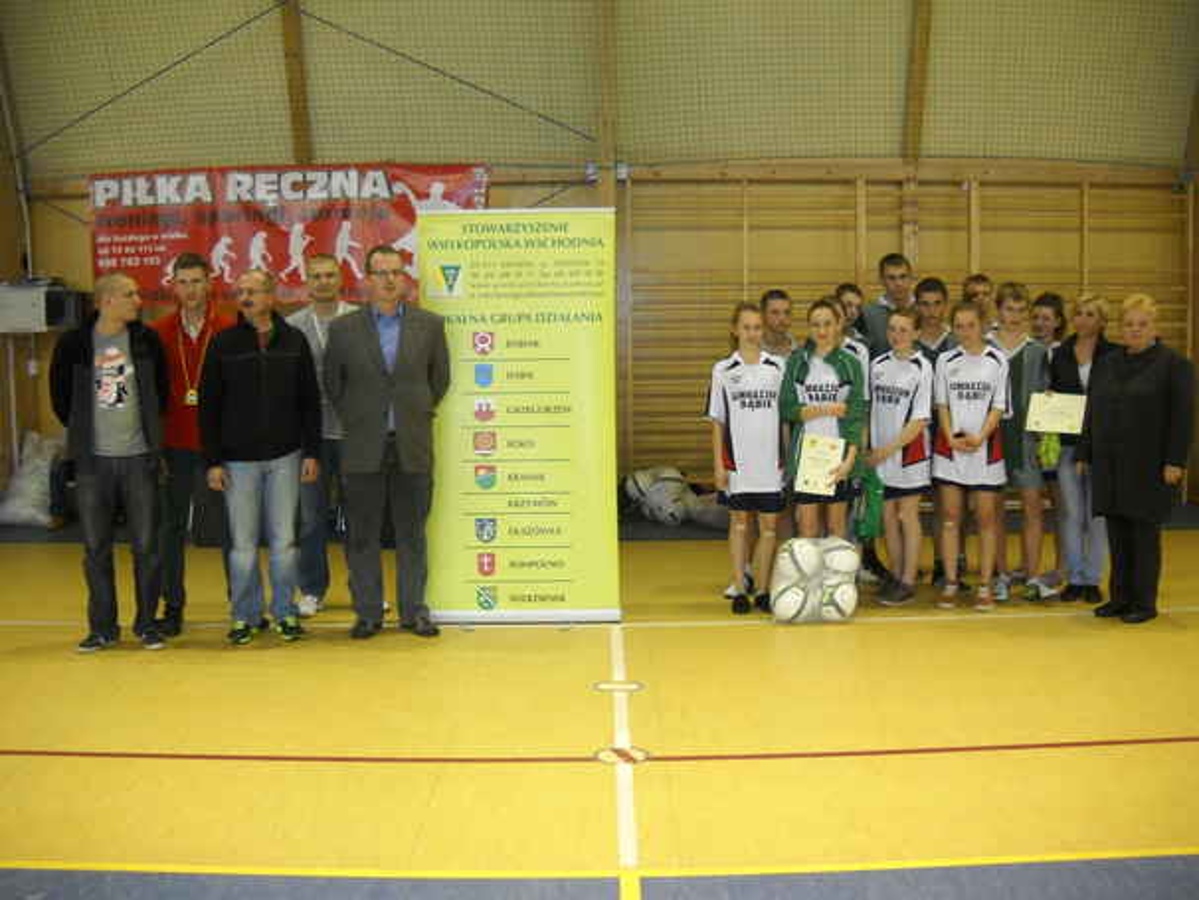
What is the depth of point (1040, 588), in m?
6.870
